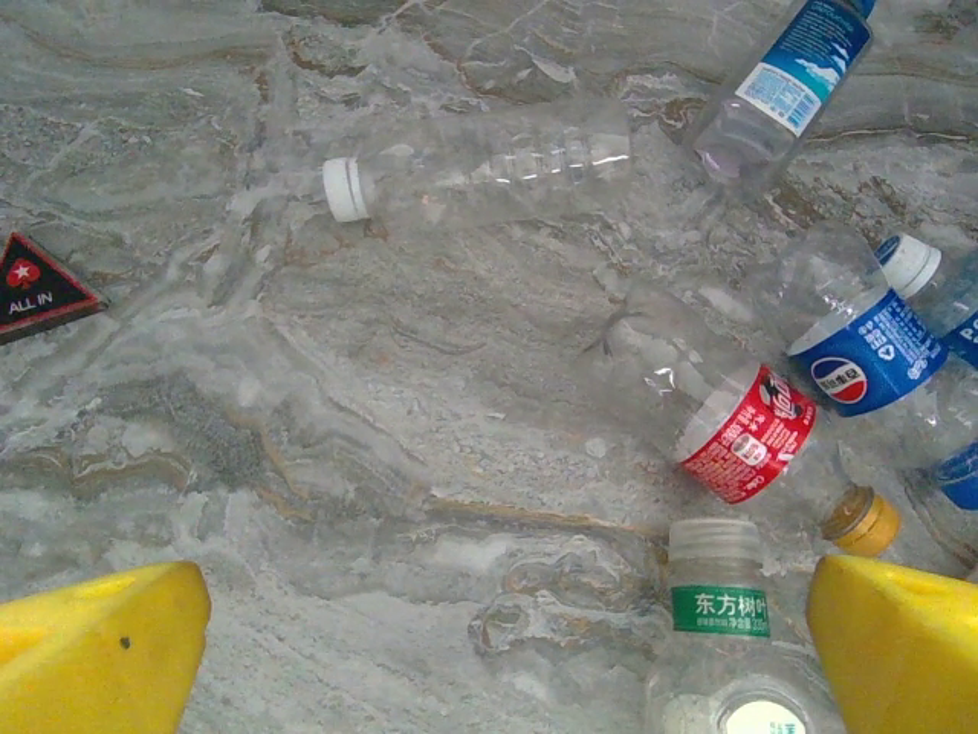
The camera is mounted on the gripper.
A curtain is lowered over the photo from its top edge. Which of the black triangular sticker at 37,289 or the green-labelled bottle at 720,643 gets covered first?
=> the black triangular sticker
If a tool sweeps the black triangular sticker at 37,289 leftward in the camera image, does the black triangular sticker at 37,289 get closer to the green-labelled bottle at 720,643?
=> no
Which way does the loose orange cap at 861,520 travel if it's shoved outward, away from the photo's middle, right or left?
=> right
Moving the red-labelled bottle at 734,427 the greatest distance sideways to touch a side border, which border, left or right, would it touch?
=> left
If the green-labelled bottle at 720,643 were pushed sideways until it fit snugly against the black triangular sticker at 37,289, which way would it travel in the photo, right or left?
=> left
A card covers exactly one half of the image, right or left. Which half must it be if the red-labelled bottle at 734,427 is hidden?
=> right
